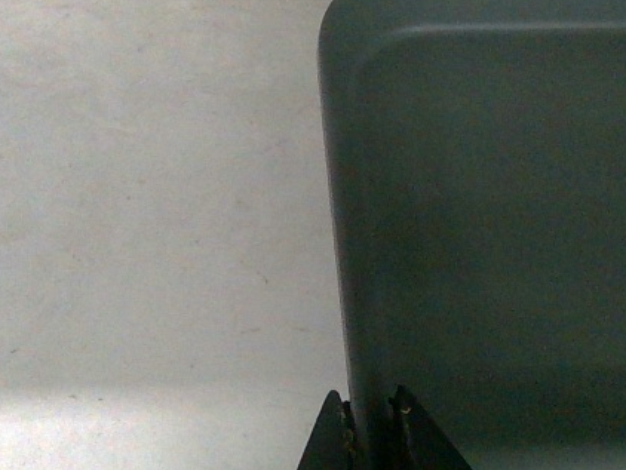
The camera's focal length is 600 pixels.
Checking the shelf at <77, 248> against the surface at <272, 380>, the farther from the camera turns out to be the shelf at <77, 248>.
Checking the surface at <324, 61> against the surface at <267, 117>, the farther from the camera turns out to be the surface at <267, 117>.
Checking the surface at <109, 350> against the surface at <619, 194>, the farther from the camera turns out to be the surface at <109, 350>.
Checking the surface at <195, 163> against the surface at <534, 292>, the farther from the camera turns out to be the surface at <195, 163>.
